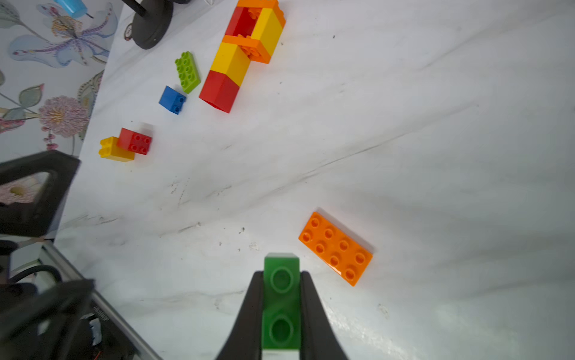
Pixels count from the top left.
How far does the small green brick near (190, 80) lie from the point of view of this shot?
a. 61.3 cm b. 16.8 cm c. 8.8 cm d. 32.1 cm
d. 32.1 cm
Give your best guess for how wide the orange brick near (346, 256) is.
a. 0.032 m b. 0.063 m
a. 0.032 m
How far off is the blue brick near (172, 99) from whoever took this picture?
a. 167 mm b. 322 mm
b. 322 mm
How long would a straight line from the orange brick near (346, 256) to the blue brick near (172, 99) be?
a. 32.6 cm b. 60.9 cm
a. 32.6 cm
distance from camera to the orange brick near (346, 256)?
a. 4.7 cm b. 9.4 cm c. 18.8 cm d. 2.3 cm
c. 18.8 cm
